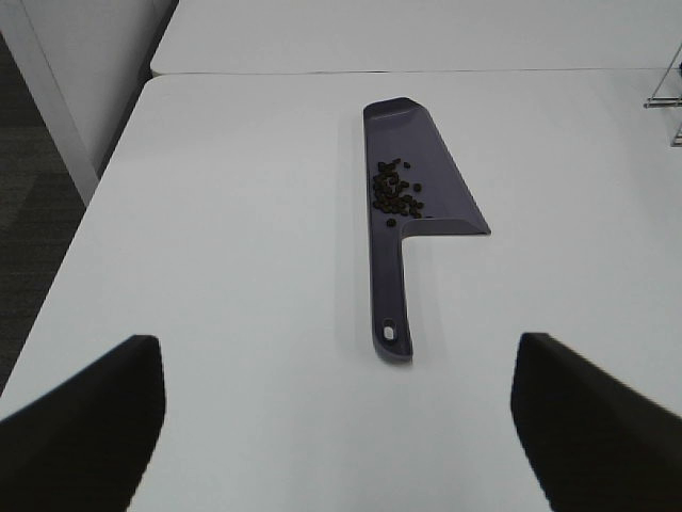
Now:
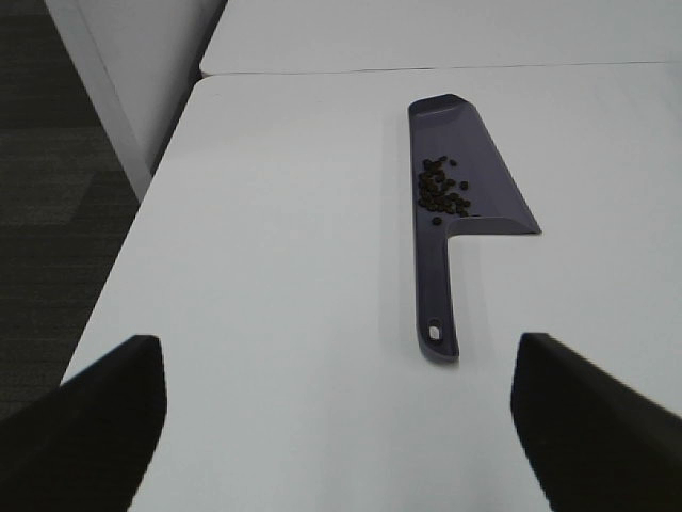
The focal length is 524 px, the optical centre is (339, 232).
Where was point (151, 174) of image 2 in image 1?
[98, 176]
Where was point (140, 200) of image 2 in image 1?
[86, 203]
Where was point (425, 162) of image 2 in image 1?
[380, 165]
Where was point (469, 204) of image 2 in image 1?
[422, 205]
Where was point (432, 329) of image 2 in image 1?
[386, 329]
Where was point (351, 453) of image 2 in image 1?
[307, 457]
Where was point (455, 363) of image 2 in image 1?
[410, 362]
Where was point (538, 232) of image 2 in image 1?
[488, 232]
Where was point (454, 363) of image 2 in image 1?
[408, 362]
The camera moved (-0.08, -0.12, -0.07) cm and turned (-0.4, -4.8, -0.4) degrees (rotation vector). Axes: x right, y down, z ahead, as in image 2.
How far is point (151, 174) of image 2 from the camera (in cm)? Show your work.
Match in image 1: (98, 176)
Lens distortion: small
With the camera's turn undone = (98, 176) rotated by (0.4, 4.8, 0.4) degrees = (150, 173)
Parallax in x = 150 − 151 = -1 px, too small to triangulate
Depth ≈ 61.2 cm
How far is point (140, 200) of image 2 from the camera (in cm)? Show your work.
Match in image 1: (86, 203)
Lens distortion: small
With the camera's turn undone = (86, 203) rotated by (0.4, 4.8, 0.4) degrees = (138, 199)
Parallax in x = 138 − 140 = -2 px, too small to triangulate
Depth ≈ 63.3 cm
